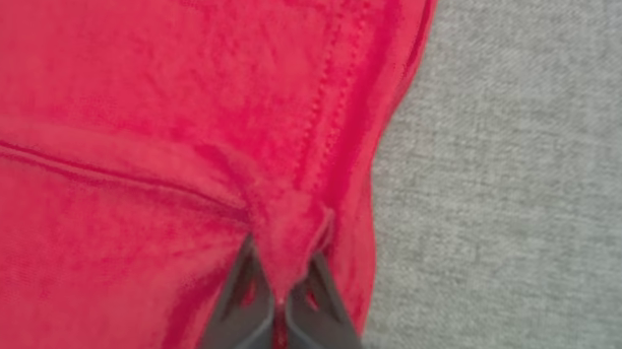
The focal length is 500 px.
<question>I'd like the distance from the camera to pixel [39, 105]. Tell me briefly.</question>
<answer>4.5 inches, roughly.</answer>
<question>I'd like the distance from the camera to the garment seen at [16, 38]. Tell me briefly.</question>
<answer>4.7 inches, roughly.</answer>
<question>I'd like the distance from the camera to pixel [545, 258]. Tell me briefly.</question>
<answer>4.1 inches, roughly.</answer>
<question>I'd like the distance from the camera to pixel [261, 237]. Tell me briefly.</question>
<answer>3.8 inches, roughly.</answer>
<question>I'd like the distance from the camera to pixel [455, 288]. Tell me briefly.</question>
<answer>4.0 inches, roughly.</answer>
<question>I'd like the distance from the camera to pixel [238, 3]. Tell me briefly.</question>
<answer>4.7 inches, roughly.</answer>
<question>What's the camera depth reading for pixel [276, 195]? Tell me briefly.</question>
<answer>Close to 4.0 inches.</answer>
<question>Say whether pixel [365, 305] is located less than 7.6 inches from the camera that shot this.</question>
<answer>yes</answer>
